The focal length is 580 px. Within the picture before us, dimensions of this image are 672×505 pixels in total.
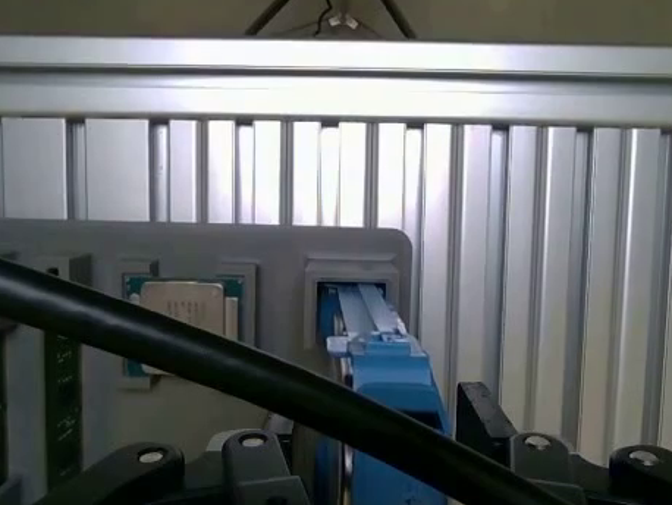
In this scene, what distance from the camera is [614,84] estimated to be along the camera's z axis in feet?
0.890

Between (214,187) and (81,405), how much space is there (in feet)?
0.397

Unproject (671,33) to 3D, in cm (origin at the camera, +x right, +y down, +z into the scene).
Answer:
(66.6, -43.6, 112.9)

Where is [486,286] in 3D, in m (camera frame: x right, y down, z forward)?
(0.072, 0.017, 0.278)

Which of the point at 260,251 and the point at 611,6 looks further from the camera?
the point at 611,6

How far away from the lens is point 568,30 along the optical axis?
3.699 feet

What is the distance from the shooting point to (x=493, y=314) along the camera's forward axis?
27.9 centimetres

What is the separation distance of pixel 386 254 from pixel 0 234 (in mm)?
179

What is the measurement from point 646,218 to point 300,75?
179 mm

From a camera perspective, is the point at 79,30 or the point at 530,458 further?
the point at 79,30

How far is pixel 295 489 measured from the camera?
0.086m

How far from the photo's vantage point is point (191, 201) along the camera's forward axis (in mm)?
272

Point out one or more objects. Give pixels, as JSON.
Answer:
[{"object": "fat black cable", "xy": [165, 336]}]

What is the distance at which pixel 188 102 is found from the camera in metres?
0.270

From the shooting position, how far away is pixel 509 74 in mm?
269

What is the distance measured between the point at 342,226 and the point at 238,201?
0.051 metres

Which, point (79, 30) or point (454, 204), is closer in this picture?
point (454, 204)

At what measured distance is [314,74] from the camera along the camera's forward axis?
270mm
